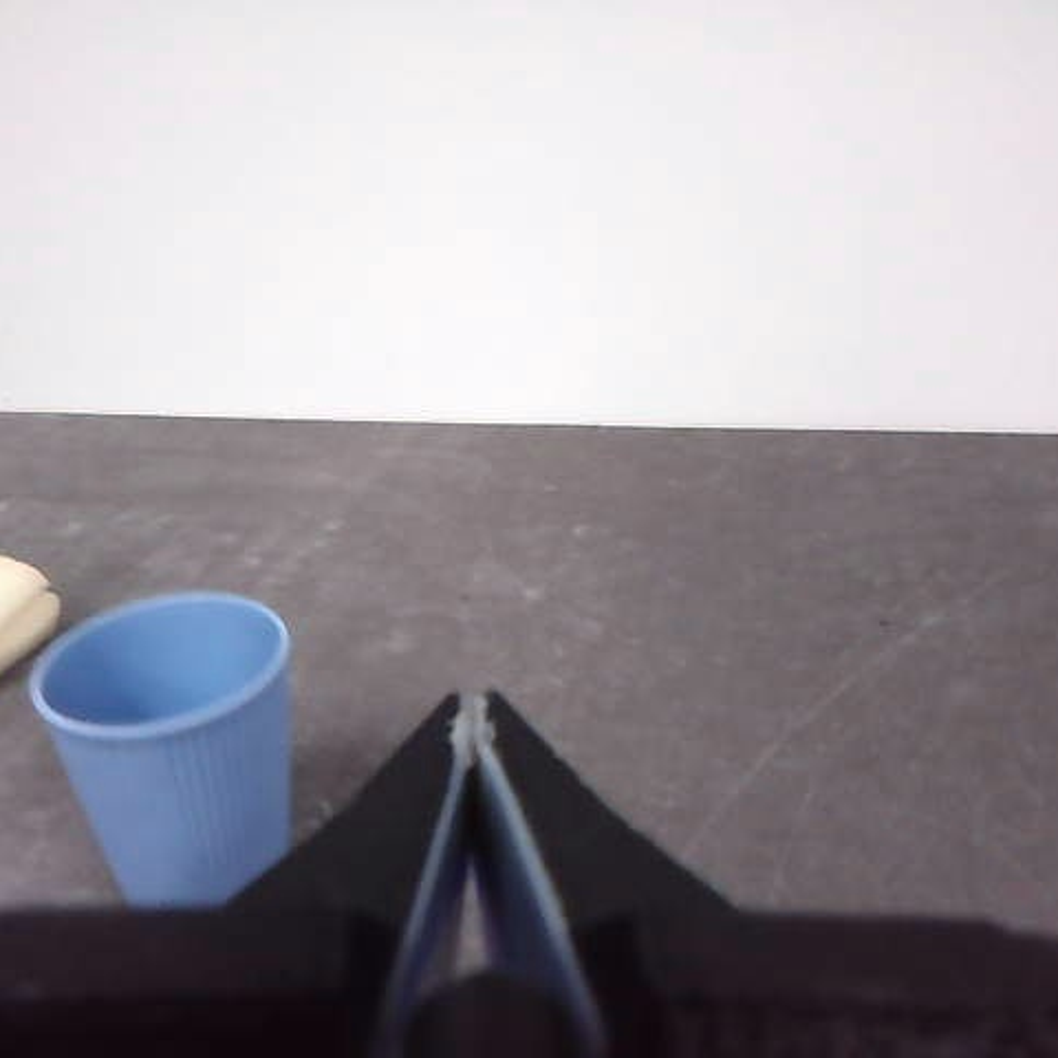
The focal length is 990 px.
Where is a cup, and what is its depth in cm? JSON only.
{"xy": [159, 695], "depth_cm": 36.1}
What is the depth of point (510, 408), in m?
0.804
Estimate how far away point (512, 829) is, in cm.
9.6
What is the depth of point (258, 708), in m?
0.308
